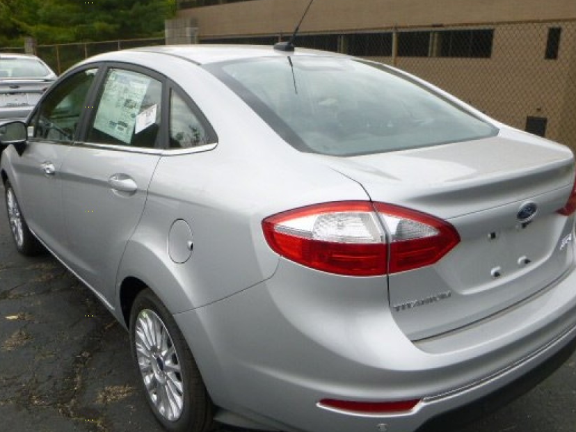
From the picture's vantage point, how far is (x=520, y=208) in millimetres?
1899

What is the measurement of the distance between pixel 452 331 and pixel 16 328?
2.77m

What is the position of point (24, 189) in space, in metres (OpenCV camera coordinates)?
(-1.84, -0.18, 3.90)

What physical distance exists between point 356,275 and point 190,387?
903 mm

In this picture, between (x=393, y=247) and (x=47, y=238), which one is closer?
(x=393, y=247)

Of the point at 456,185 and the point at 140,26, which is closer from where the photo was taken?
the point at 456,185

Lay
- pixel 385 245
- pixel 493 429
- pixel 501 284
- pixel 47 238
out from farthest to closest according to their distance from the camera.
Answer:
pixel 47 238 → pixel 493 429 → pixel 501 284 → pixel 385 245

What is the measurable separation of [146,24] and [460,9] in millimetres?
19091

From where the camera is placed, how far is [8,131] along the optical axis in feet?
12.3

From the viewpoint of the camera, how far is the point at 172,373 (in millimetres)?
2281

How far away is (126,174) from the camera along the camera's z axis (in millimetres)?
2448

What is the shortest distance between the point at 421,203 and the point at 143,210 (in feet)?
3.89

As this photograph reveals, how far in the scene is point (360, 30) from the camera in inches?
709

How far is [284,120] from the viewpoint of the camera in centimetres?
214

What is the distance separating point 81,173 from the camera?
286 centimetres

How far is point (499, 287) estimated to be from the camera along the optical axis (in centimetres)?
192

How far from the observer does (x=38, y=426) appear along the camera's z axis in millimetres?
2499

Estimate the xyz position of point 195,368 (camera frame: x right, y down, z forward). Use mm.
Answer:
(-354, 586, 2106)

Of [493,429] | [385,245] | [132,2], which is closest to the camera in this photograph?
[385,245]

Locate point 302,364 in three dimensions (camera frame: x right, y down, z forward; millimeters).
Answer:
(47, 462, 1698)

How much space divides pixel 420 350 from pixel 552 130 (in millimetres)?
14590

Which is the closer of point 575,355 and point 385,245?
point 385,245

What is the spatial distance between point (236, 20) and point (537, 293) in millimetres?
29218
